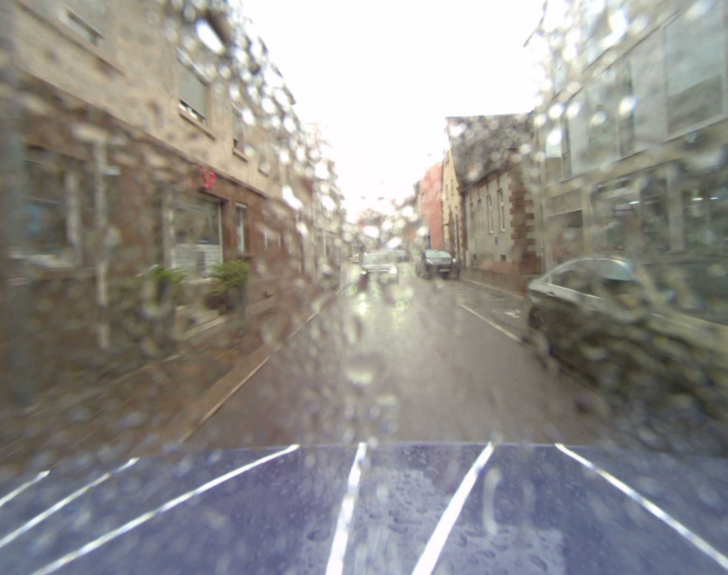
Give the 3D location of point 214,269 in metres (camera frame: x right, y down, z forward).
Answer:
(-3.73, -0.47, 9.53)

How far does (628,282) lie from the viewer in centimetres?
351

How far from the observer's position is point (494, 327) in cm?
807

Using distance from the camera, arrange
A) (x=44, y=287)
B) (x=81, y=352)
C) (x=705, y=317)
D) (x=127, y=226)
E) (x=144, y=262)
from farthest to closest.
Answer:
(x=144, y=262), (x=127, y=226), (x=81, y=352), (x=44, y=287), (x=705, y=317)

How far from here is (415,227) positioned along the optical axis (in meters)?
64.3

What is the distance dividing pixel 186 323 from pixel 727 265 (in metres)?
11.2

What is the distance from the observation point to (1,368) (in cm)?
351

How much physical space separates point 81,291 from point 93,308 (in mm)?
588

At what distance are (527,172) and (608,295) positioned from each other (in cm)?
1574

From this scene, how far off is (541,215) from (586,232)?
314 cm

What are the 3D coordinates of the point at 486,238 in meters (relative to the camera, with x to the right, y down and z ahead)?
(7.56, -3.08, 23.43)

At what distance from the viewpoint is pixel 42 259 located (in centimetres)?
466

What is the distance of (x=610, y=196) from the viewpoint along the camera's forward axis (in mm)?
10919

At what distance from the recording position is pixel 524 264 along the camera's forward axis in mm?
18216

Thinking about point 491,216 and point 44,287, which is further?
point 491,216

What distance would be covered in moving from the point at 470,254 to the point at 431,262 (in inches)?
358

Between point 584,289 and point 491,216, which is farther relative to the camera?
point 491,216

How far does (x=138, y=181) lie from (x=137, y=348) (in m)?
2.72

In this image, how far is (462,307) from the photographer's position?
10857mm

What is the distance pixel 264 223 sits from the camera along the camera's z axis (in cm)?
1337

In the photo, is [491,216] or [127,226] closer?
[127,226]

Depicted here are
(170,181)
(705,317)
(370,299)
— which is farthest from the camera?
(370,299)

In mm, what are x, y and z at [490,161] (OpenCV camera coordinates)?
(9485, -9441, 27789)
